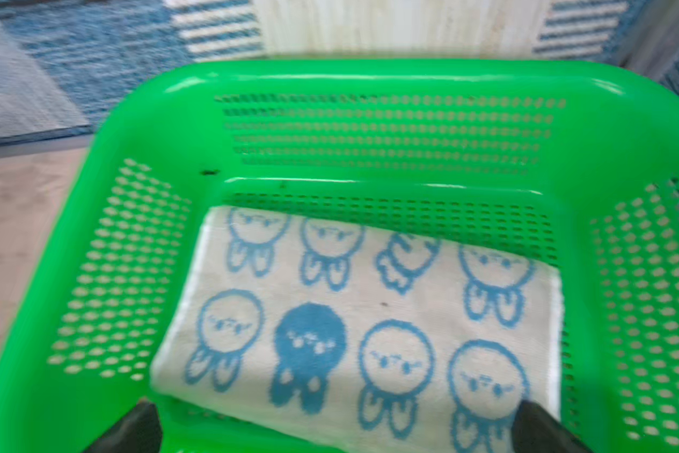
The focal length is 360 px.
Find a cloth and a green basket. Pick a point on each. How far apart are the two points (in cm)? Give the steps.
Cloth: at (369, 340), depth ≈ 24.7 cm
Green basket: at (559, 163), depth ≈ 26.7 cm
Offset across the image ≈ 18.3 cm
Depth offset = 26.7 - 24.7 = 2.0 cm
Total distance = sqrt(offset across the image^2 + depth offset^2) = sqrt(18.3^2 + 2.0^2) = 18.4 cm
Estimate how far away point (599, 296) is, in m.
0.250
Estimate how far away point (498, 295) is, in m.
0.245
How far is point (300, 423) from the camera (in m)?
0.229
